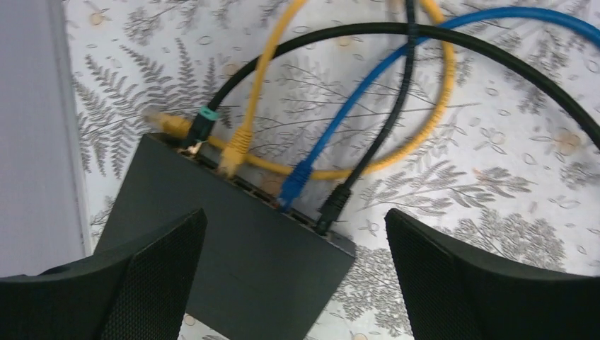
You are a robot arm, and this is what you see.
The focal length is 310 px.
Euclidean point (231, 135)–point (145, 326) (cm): 14.3
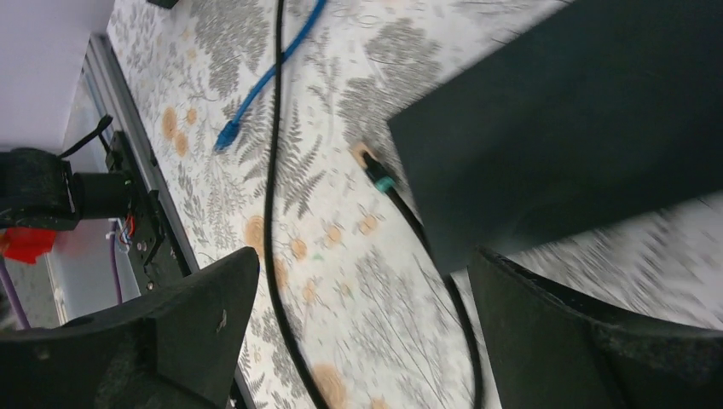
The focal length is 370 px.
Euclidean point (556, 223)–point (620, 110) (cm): 5.3
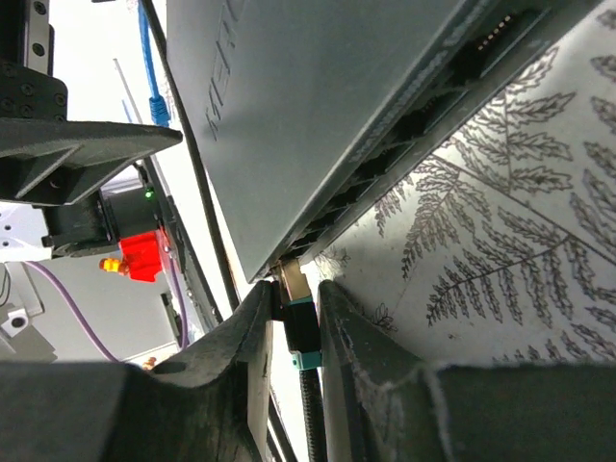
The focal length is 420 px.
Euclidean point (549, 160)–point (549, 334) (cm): 3.0
